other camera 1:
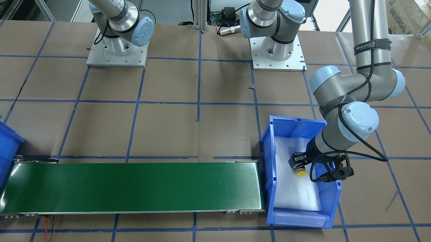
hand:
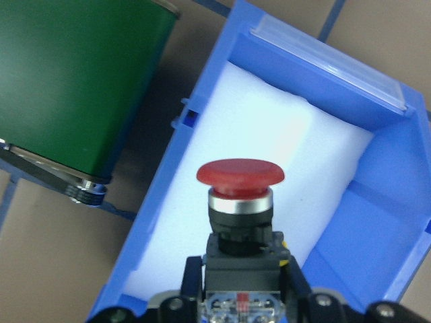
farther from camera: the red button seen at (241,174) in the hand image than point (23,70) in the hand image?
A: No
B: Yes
A
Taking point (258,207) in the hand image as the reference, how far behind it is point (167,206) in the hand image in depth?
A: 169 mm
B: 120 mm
A
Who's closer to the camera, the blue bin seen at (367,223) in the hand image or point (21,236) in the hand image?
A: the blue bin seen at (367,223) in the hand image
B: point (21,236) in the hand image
A
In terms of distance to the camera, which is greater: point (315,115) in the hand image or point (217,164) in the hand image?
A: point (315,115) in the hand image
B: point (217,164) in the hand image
A
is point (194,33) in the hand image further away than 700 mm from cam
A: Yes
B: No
B
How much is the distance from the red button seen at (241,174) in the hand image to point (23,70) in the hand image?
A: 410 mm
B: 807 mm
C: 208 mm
C
